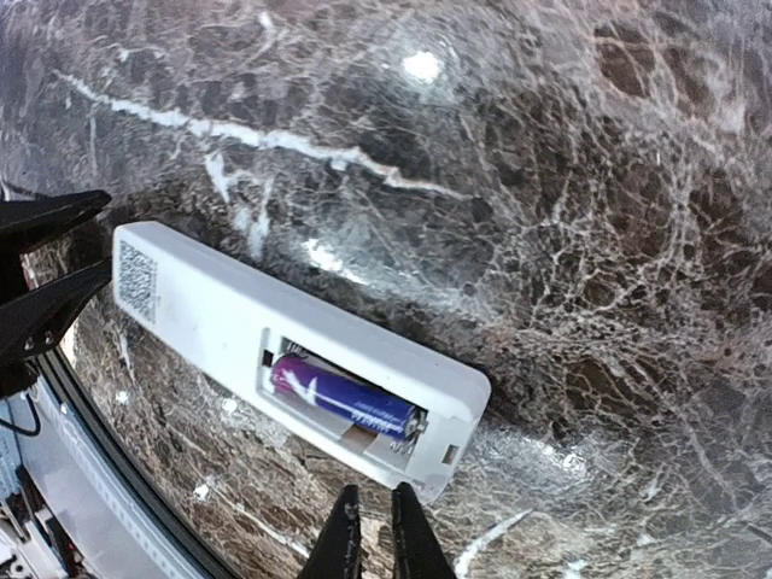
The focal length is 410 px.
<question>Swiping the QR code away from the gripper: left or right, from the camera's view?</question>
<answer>Left</answer>
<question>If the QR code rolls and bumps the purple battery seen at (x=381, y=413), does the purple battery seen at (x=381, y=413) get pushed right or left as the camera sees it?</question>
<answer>Right</answer>
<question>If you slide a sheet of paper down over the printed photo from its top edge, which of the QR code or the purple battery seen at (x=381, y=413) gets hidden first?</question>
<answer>The QR code</answer>
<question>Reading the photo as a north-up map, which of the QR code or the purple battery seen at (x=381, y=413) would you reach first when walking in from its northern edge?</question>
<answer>The QR code</answer>
